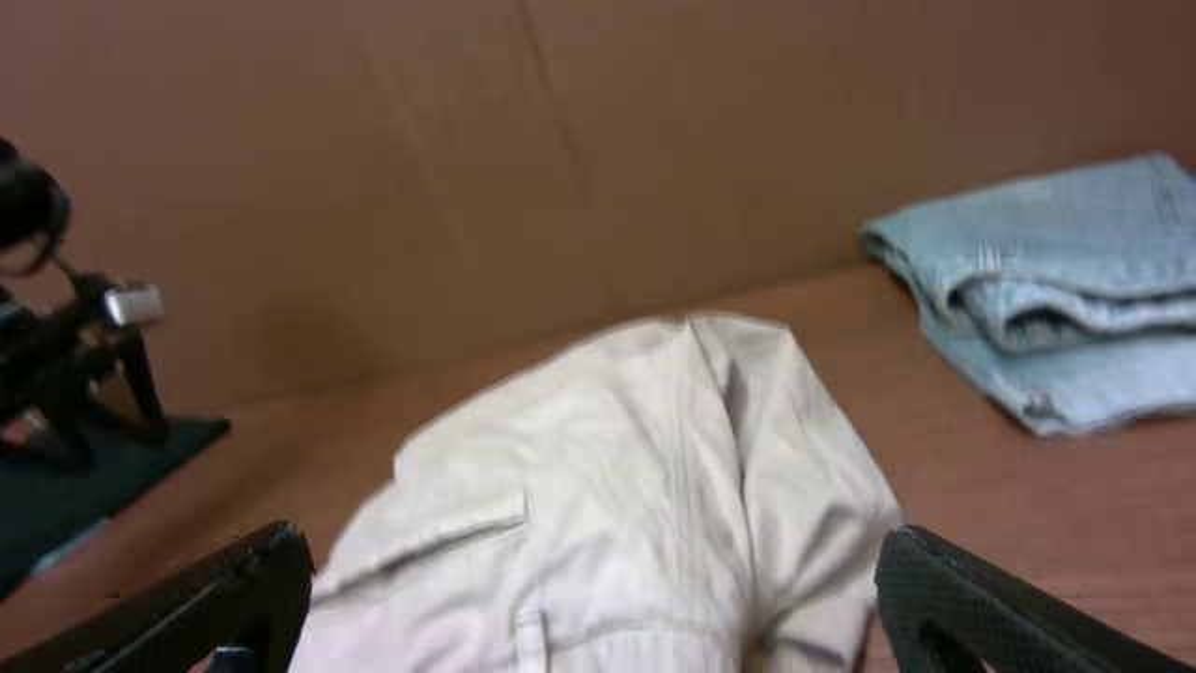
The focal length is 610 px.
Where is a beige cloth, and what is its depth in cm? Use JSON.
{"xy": [628, 520], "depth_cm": 24.8}
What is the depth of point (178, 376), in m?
0.768
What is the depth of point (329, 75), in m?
0.555
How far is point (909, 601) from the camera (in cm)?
8.6
